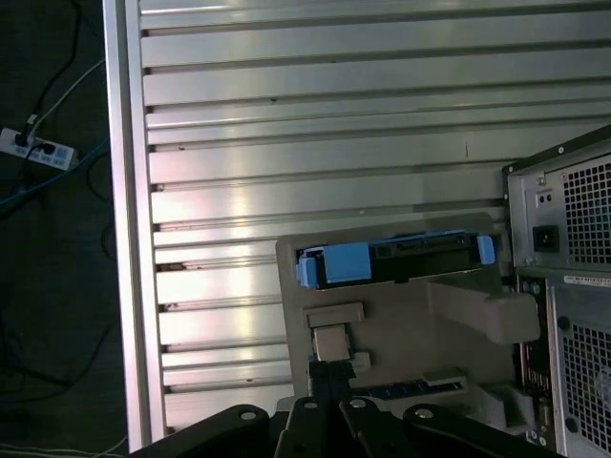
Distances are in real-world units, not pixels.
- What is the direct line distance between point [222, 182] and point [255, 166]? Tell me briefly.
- About 4 centimetres, straight-line.
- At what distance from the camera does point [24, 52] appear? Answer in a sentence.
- Point [24, 52] sits about 122 centimetres away.
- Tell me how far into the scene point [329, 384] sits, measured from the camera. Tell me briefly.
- Depth: 14 centimetres.
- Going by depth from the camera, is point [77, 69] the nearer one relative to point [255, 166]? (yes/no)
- no
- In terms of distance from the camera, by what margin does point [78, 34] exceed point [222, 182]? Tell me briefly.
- Roughly 85 centimetres farther from the camera.
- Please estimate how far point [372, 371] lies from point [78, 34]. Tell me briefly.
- Straight line: 142 centimetres.
